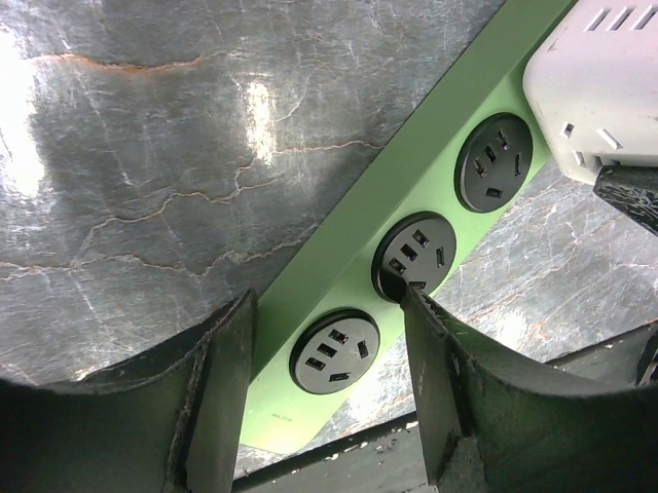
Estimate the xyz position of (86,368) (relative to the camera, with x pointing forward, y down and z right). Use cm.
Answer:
(13.8, 4.2, -8.6)

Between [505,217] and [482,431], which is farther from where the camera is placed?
[505,217]

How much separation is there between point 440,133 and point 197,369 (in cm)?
10.7

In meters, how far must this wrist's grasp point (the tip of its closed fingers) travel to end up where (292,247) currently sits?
0.025

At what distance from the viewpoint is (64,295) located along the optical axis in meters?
0.125

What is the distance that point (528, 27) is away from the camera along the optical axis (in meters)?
0.136

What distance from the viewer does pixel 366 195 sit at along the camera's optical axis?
0.482 feet

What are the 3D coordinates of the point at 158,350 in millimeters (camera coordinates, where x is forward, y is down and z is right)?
(89, 23, -39)

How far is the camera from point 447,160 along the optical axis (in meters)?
0.136

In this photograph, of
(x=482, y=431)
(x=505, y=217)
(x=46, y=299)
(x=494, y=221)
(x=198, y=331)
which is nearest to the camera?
(x=482, y=431)

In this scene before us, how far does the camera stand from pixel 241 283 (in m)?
0.152

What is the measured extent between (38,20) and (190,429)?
102mm

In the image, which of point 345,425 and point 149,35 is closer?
point 149,35

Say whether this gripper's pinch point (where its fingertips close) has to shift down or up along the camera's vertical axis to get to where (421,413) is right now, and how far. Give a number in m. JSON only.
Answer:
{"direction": "down", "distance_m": 0.030}

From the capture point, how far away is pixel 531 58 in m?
0.133

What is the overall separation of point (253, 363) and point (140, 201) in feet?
0.210

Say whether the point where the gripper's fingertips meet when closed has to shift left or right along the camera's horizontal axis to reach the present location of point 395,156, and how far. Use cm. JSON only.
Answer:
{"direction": "right", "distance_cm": 2.4}

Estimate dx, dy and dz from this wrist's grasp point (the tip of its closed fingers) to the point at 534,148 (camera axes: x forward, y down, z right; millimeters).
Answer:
(3, -57, 77)

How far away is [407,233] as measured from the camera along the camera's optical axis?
13.7cm

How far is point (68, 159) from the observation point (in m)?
0.111

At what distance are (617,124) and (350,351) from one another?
108 mm

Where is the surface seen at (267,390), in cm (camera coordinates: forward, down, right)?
(14.0, 5.0, -2.3)

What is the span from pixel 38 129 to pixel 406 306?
0.120m

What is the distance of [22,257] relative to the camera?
0.115 meters

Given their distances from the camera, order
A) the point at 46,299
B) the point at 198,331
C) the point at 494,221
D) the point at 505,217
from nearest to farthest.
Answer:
the point at 198,331
the point at 46,299
the point at 494,221
the point at 505,217

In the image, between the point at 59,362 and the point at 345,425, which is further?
the point at 345,425

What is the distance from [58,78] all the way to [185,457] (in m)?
0.098
